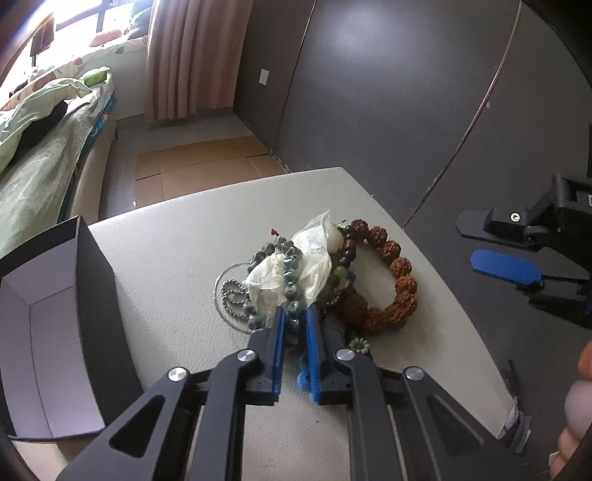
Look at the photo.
**Looking at this photo, what's the depth of the spot at pixel (x=427, y=356)?**
147 mm

**Of the two, the spot at pixel (x=224, y=261) and the spot at pixel (x=459, y=213), which is closest to the camera?**
the spot at pixel (x=224, y=261)

**What depth would a depth sensor at the camera report for the spot at pixel (x=215, y=256)?**
161 mm

**Between the spot at pixel (x=402, y=273) and the spot at pixel (x=431, y=88), which is nearer the lens?**
the spot at pixel (x=402, y=273)

**Camera-to-spot at pixel (x=298, y=71) range?**
728 mm

